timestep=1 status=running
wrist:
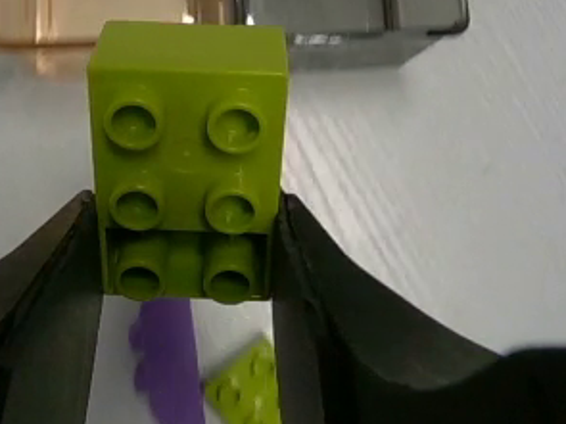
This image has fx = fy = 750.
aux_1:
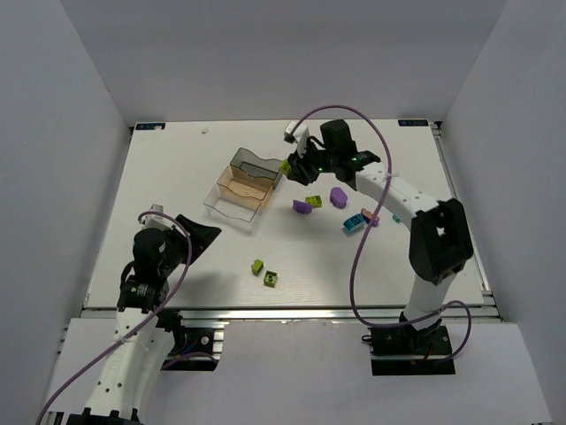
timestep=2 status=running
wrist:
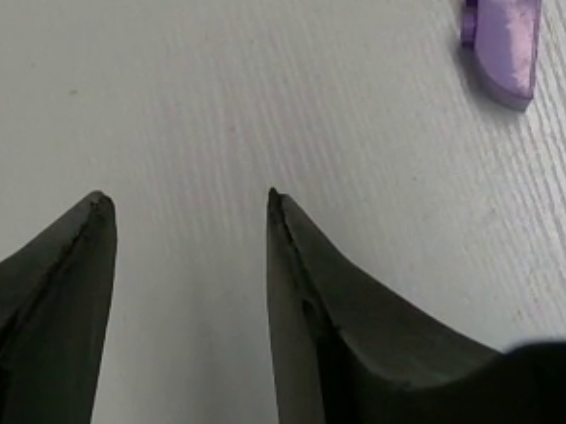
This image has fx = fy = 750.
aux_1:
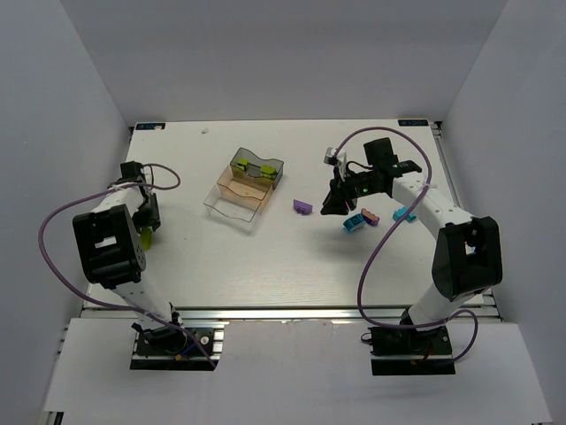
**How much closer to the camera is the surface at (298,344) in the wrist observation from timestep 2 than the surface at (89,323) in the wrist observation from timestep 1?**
3.0 cm

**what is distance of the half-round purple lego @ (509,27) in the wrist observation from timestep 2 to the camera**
around 24.0 cm

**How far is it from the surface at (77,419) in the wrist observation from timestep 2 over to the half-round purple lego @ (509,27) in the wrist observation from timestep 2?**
around 18.5 cm

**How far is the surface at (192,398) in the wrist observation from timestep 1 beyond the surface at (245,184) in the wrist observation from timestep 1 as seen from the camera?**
around 14.3 cm

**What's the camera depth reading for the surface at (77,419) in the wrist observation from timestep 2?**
around 11.7 cm

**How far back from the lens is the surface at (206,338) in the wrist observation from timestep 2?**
around 29.5 cm

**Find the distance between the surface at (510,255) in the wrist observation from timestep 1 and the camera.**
around 32.5 cm

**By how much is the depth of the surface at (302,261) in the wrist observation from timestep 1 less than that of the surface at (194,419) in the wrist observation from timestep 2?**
18.7 cm

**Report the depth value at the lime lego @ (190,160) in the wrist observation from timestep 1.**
around 12.8 cm

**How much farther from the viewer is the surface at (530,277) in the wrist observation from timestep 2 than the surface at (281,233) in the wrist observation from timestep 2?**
around 14.3 cm

